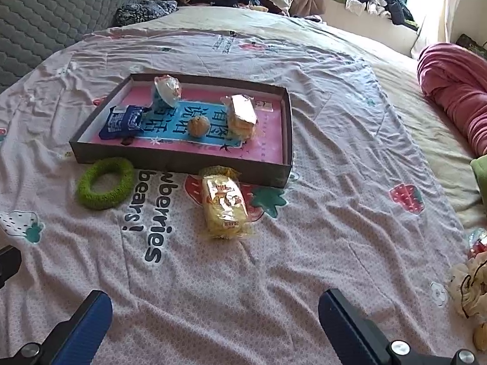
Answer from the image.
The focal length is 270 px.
Query: Rotate this image 180 degrees: would the yellow snack pack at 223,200 then appear higher than the blue snack packet at 121,125?
[A] yes
[B] no
Result: [A]
Query: If you average the pixel positions of the yellow snack pack and the blue snack packet at 121,125, is the result to the left or right of the blue snack packet at 121,125?
[A] right
[B] left
Result: [A]
Query: Suppose someone rolled the blue snack packet at 121,125 directly at the yellow snack pack. Would it head toward the right or left of the photo?
[A] left
[B] right
Result: [B]
